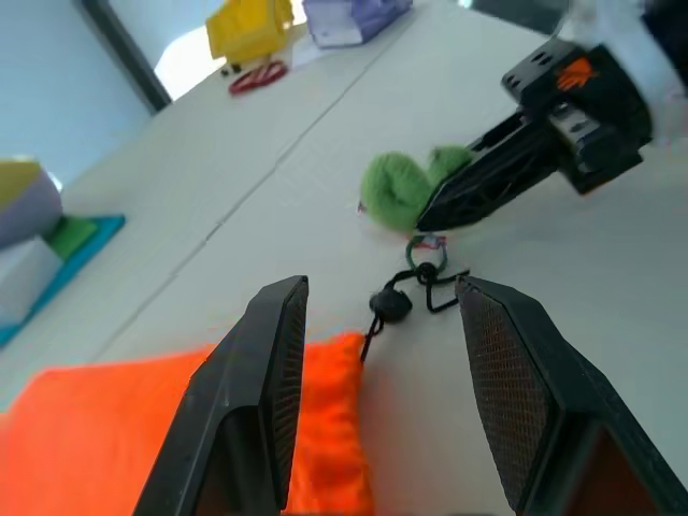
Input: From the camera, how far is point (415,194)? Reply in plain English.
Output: From the lens, point (415,194) is about 21.1 cm away.
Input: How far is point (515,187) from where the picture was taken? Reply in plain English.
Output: From where the picture was taken, point (515,187) is about 19.4 cm away.
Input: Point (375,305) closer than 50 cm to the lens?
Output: Yes
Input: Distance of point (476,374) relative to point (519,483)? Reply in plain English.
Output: Straight-line distance, point (519,483) to point (476,374): 2.8 cm.
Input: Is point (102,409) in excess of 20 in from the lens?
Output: No
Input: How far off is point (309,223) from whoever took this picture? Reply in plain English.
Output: The depth of point (309,223) is 28.8 cm.
